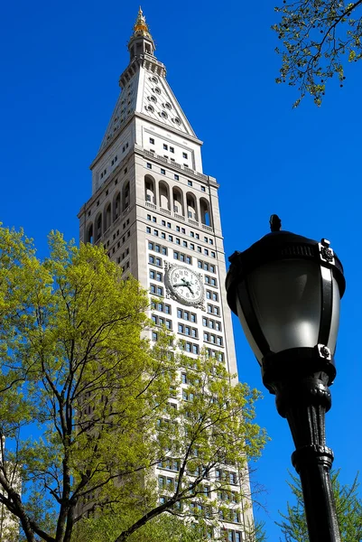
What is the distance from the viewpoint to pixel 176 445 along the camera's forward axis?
71.7 ft

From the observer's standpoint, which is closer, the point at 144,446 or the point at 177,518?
the point at 144,446

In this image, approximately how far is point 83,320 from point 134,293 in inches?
124

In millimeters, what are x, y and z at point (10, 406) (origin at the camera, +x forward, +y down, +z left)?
(20125, 4006, 5065)

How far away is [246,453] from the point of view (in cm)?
2184

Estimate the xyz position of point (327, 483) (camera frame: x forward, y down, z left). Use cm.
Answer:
(462, 145, -100)

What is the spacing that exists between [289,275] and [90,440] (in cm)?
1594

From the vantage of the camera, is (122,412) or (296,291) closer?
(296,291)

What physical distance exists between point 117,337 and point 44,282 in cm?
297

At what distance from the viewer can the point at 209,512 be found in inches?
852

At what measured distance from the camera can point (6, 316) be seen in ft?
69.0

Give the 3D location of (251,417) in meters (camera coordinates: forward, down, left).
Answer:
(23.14, 5.01, -2.40)

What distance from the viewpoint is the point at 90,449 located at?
19.5m

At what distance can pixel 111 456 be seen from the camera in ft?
65.7

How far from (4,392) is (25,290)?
328cm

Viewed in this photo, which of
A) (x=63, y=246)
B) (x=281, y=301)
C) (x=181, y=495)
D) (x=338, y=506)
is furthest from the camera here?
(x=338, y=506)

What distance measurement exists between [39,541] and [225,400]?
8875mm

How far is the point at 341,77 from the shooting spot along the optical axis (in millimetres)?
12055

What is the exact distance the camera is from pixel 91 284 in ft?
73.8

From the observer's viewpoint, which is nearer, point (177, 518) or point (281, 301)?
point (281, 301)

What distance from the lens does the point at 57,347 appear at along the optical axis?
68.9ft

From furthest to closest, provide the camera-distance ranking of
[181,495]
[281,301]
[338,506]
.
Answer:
[338,506]
[181,495]
[281,301]

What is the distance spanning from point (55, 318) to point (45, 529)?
31.8 feet
